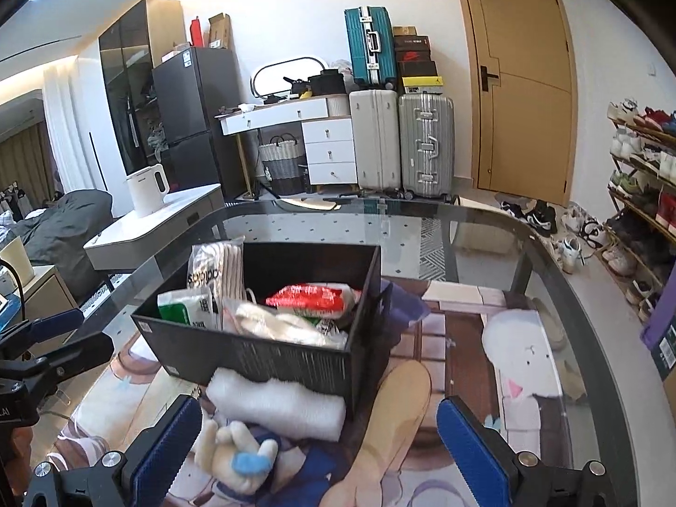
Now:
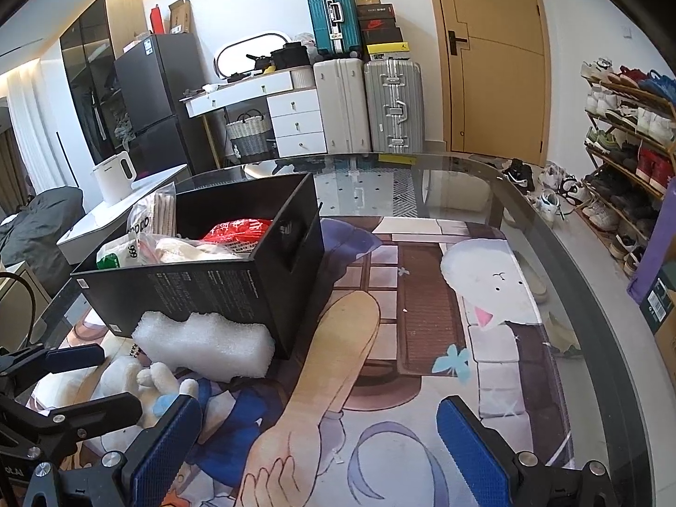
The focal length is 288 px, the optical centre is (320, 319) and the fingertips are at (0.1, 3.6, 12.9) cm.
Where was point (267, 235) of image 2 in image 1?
[357, 324]
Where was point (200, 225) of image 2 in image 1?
[268, 282]
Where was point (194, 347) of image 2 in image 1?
[276, 413]
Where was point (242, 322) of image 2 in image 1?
[321, 392]
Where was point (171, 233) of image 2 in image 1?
[240, 288]
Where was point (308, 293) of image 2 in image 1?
[368, 359]
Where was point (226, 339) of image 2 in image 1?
[308, 408]
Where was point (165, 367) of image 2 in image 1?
[245, 427]
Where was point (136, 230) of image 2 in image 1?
[201, 279]
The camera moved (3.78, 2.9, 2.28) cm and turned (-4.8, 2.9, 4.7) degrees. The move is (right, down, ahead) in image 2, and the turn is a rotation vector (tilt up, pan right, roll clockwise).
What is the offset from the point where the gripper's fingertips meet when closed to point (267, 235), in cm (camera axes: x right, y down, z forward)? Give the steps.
In image 1: (357, 324)
Lens distortion: small
With the camera's turn undone = (357, 324) rotated by (4.8, -2.9, -4.7) degrees = (342, 297)
Parallax in x = 342 - 267 = 75 px
Pixels from centre = 342 - 320 = 22 px
Depth = (focal length * move right - pixels from centre * move ahead) / parallax = (288 * 3.78 - 22 * 2.28) / 75 = (1088.64 - 50.16) / 75 = 1038.48 / 75 = 13.8 cm
Right of the camera ≈ -2.6 cm
Down from the camera ≈ -4.2 cm
From the fingertips = (right, down, depth) - fingertips = (-2.6, -4.2, 13.8) - (0.1, 3.6, 12.9) = (-2.7, -7.8, 0.9) cm
Is that point where the fingertips would close? no
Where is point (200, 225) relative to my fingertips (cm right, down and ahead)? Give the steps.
In image 1: (268, 282)
Lens distortion: too large to triangulate
Estimated depth ≈ 24.6 cm
Right of the camera ≈ -11.3 cm
Down from the camera ≈ -8.9 cm
From the fingertips = (right, down, depth) - fingertips = (-11.3, -8.9, 24.6) - (0.1, 3.6, 12.9) = (-11.4, -12.5, 11.7) cm
Is that point where the fingertips would close? no
